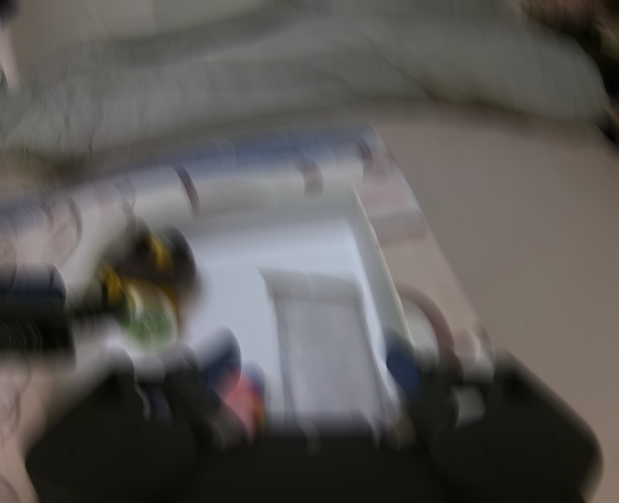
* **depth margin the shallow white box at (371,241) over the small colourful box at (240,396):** 6.0 cm
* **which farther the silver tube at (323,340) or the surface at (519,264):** the surface at (519,264)
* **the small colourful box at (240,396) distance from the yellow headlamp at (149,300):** 10.2 cm
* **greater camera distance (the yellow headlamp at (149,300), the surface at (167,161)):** the surface at (167,161)
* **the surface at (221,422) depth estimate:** 5.5 cm
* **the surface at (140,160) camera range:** 51.2 cm
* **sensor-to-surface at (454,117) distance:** 54.2 cm
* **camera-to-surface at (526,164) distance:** 41.3 cm
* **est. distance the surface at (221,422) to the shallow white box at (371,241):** 19.9 cm
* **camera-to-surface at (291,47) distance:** 48.5 cm
